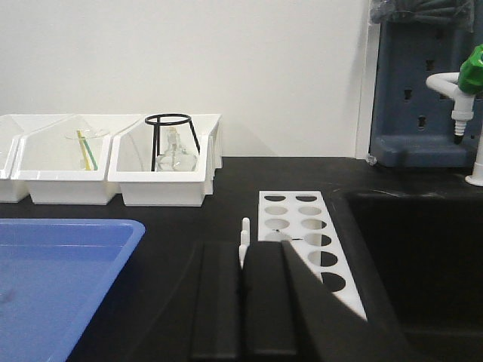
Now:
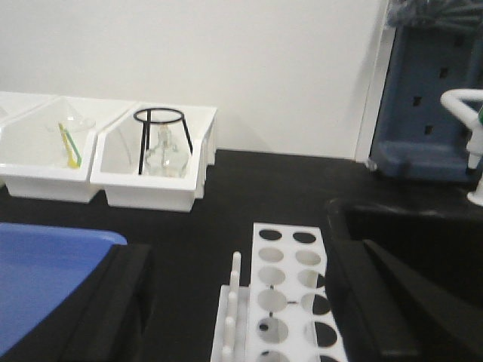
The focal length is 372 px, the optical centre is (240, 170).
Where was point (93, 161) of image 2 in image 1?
[110, 162]
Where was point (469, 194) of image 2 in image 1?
[467, 177]
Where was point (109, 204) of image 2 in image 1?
[126, 204]
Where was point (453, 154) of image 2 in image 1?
[447, 143]
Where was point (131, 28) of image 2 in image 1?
[139, 49]
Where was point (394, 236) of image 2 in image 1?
[397, 217]
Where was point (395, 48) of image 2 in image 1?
[382, 47]
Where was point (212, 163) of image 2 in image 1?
[219, 166]
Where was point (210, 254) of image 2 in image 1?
[221, 236]
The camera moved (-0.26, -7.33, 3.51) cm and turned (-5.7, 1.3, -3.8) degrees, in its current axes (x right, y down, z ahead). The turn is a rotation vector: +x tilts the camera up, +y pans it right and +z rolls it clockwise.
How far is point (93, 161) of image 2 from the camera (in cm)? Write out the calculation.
Match in image 1: (110, 162)
Lens distortion: small
With the camera's turn undone = (110, 162) rotated by (5.7, -1.3, 3.8) degrees = (101, 116)
Parallax in y = 116 - 161 = -45 px
Pixels from centre = 116 - 170 = -54 px
Depth = (focal length × move down - pixels from centre × move ahead) / parallax = (372 × (-7.33) - (-54) × 3.51) / (-45) = (-2726.76 - (-189.54)) / (-45) = -2537.22 / (-45) = 56.4 cm
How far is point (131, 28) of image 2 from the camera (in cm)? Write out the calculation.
Match in image 1: (139, 49)
Lens distortion: small
With the camera's turn undone = (139, 49) rotated by (5.7, -1.3, 3.8) degrees = (136, -1)
Parallax in y = -1 - 28 = -29 px
Pixels from centre = -1 - 170 = -171 px
Depth = (focal length × move down - pixels from centre × move ahead) / parallax = (372 × (-7.33) - (-171) × 3.51) / (-29) = (-2726.76 - (-600.21)) / (-29) = -2126.55 / (-29) = 73.3 cm
